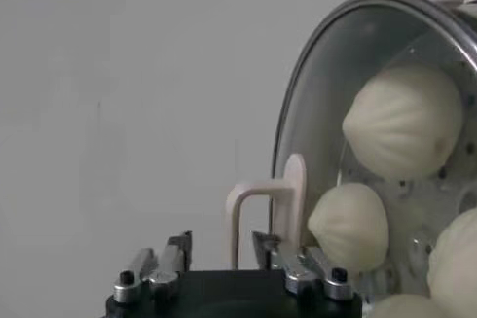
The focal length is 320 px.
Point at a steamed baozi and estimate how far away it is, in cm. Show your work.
Pixel: (403, 108)
Opposite edges: (376, 174), (431, 70)
Size in the image = √((431 − 376)² + (174 − 70)²) = 118 px
True size ≈ 7.2 cm
Distance = focal length × true size ÷ size in the image = 320 × 7.2 ÷ 118 = 19.5 cm
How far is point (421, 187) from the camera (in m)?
0.221
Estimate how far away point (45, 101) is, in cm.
50.9
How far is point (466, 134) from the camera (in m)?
0.185
